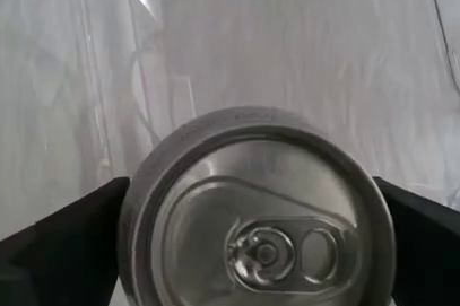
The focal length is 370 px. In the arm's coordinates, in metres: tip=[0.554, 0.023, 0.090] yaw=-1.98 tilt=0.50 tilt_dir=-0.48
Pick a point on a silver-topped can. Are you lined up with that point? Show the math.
Silver-topped can: pixel (257, 252)
Going straight down, the gripper lands at: (251, 192)
Error right in the picture ≈ -0.004 m
Error up in the picture ≈ -0.011 m
Picture right, in the arm's axes = (cos(yaw), sin(yaw)) = (cos(-1.98), sin(-1.98)) = (-0.398, -0.917)
Picture up, in the arm's axes = (-sin(yaw), cos(yaw)) = (0.917, -0.398)
Move = error right × picture right + error up × picture up = -0.004 × (-0.398, -0.917) + (-0.011) × (0.917, -0.398) = (-0.008, 0.008) m
Target = tip + move = (0.554, 0.023) + (-0.008, 0.008) = (0.546, 0.031) m
Length of the move = √((-0.008)² + 0.008²) = 0.011 m
Lined up (within 0.02 m)? 0.011 < 0.02, so yes
